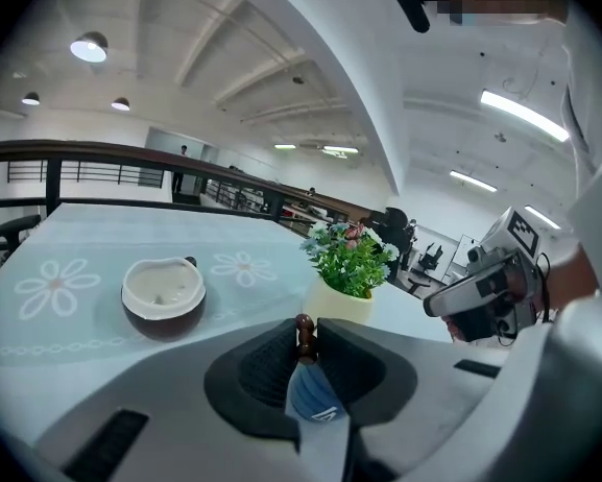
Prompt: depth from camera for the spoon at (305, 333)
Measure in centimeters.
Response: 9.9 centimeters.

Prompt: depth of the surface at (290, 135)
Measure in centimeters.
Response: 527.7 centimeters.

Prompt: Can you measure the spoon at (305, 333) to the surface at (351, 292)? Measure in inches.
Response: 6.2 inches.

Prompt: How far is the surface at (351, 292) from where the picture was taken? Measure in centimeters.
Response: 23.7 centimeters.

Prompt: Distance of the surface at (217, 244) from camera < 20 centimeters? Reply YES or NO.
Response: NO.

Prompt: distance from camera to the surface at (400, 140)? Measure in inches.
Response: 104.9 inches.

